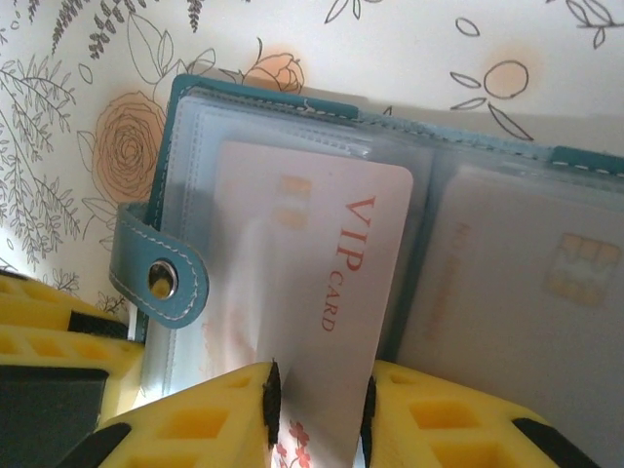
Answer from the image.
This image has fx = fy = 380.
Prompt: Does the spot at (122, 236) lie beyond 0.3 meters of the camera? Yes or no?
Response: No.

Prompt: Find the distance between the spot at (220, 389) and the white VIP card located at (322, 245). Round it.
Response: 4 centimeters.

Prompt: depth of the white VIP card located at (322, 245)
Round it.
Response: 9 centimeters.

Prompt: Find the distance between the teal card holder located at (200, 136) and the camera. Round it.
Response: 11 centimeters.

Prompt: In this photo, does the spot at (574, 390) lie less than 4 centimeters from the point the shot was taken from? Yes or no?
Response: No.

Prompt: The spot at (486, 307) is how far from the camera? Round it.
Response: 8 centimeters.

